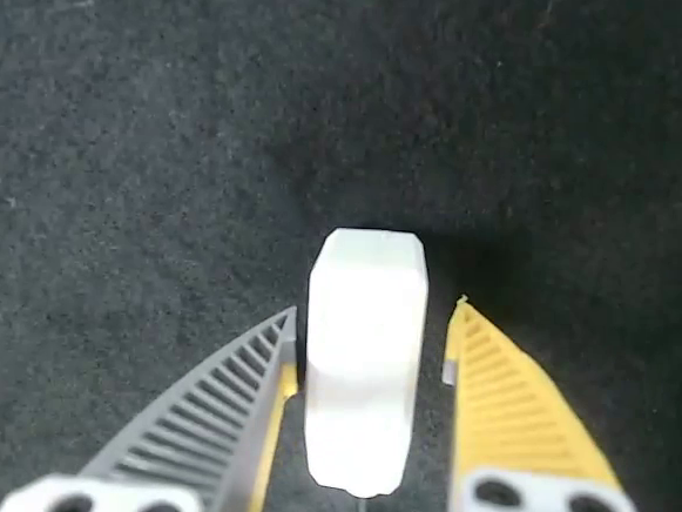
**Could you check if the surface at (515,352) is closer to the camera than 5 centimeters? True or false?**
False.

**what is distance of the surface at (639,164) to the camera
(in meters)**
It's 0.113 meters away.

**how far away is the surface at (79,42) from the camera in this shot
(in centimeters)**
It's about 12.6 centimeters away.

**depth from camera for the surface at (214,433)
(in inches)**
Somewhere near 3.5 inches.

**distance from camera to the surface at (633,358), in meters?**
That's 0.123 meters.

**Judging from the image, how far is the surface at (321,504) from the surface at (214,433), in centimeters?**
Estimated: 6.9 centimeters.

